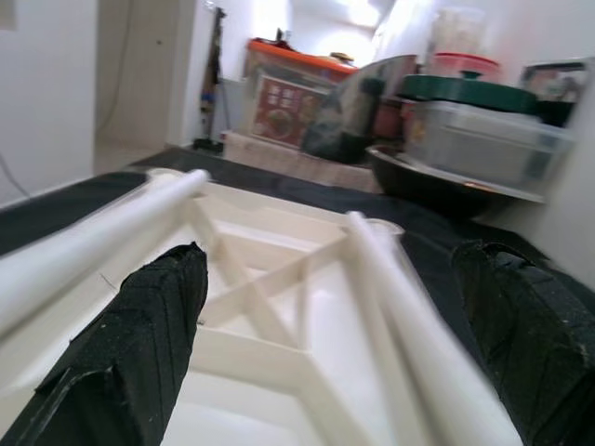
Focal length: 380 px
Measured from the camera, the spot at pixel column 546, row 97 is 85.8 centimeters away.
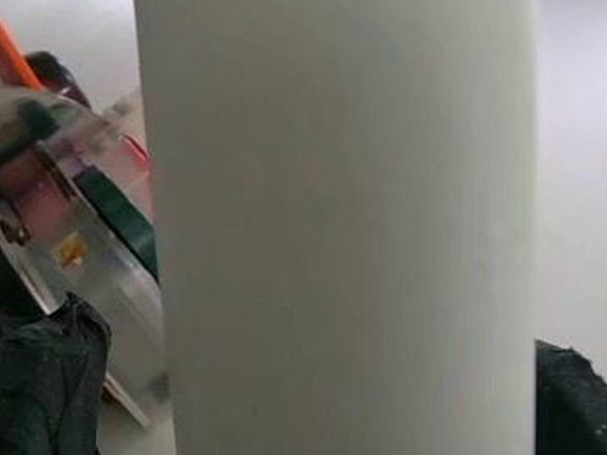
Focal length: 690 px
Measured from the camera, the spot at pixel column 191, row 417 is 7.1 centimeters away.
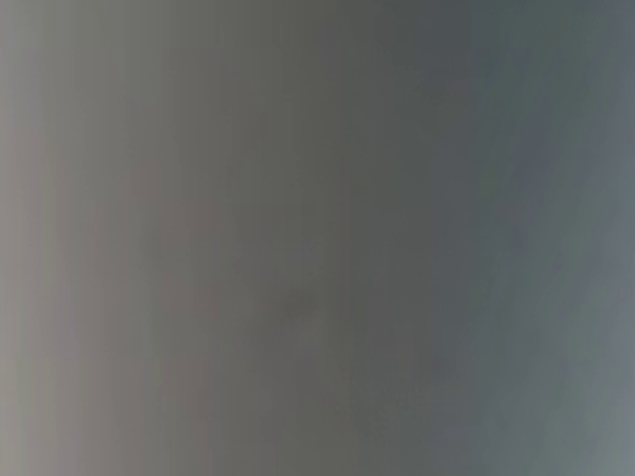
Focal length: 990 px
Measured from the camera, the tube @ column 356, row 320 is 4.8 centimeters away.
